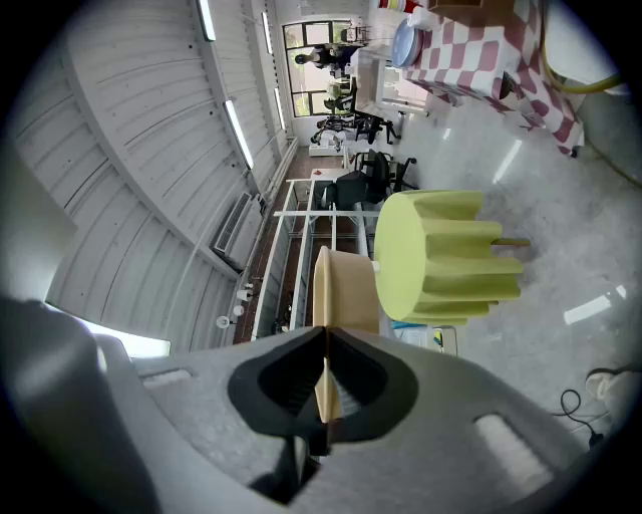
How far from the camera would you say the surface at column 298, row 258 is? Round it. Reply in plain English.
I'd say 2.9m.
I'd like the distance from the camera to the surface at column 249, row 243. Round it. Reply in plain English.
Its depth is about 2.9m.
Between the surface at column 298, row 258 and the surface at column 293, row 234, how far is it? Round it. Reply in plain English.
Around 0.5m, point to point.
